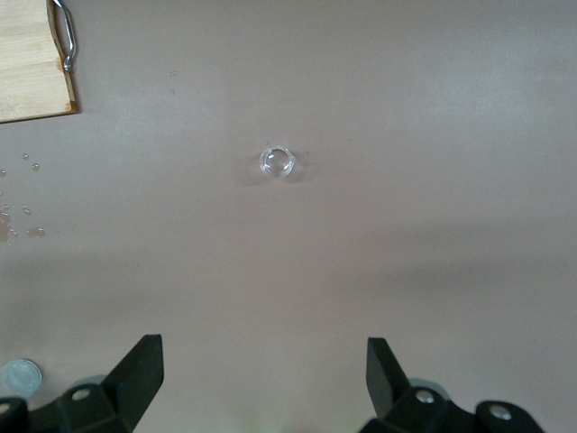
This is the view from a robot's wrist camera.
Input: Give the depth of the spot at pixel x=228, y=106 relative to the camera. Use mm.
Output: Depth: 549 millimetres.
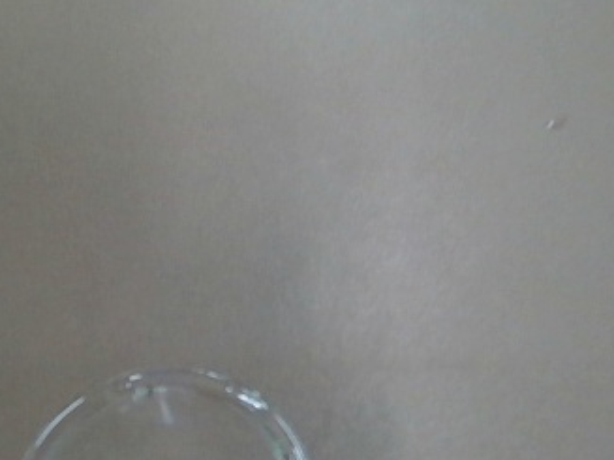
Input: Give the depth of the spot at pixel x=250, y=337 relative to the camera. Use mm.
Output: Depth: 213 millimetres.
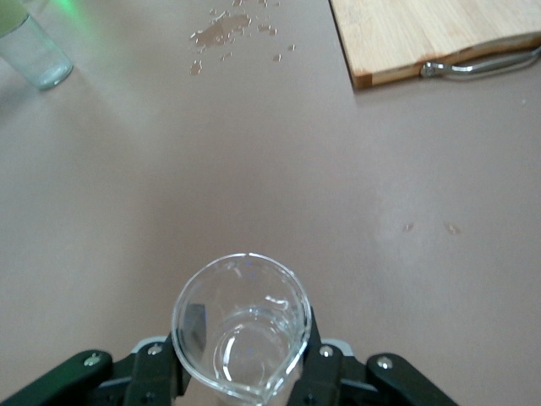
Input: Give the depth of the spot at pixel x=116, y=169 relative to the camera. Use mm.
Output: Depth: 358 millimetres.
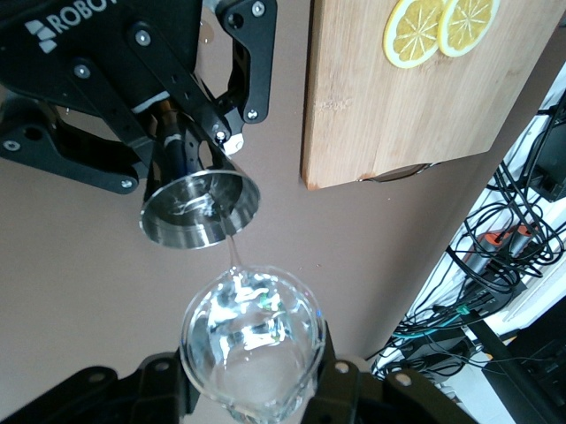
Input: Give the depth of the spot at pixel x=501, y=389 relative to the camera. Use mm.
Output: Depth: 856 millimetres.
